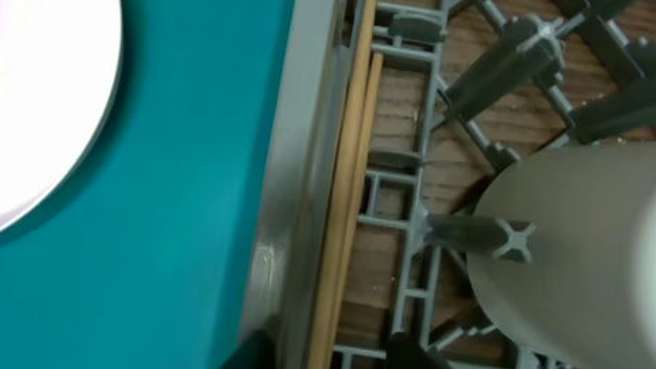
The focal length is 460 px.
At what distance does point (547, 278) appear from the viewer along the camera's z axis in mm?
115

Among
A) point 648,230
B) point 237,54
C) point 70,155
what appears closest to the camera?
point 648,230

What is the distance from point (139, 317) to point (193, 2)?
14.1 cm

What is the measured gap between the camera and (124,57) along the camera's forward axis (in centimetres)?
20.7

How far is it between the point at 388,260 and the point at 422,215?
2.6 centimetres

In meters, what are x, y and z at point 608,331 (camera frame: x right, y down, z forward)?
(0.060, 0.032, 0.098)

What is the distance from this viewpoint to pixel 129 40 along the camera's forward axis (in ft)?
0.680

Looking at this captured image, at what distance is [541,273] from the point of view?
4.64 inches

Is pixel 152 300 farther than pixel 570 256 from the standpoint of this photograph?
Yes

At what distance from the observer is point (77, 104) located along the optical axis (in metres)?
0.189

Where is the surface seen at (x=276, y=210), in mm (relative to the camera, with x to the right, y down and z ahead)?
(-12, 6, 103)

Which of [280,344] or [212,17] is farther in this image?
[212,17]

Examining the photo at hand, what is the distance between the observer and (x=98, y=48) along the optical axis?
189 mm

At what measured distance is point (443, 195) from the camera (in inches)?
7.97

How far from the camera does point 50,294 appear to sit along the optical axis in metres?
0.198

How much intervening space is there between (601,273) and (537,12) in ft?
0.506

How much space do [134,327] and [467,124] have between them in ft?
0.541

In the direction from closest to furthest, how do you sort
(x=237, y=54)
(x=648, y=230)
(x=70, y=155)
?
1. (x=648, y=230)
2. (x=70, y=155)
3. (x=237, y=54)

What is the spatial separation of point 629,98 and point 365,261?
0.114 metres

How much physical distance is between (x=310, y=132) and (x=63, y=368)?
16.8cm

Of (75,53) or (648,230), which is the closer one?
(648,230)

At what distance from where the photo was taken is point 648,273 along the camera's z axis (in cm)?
8.7

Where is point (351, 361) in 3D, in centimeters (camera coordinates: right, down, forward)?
(0.9, 7.1, 18.5)
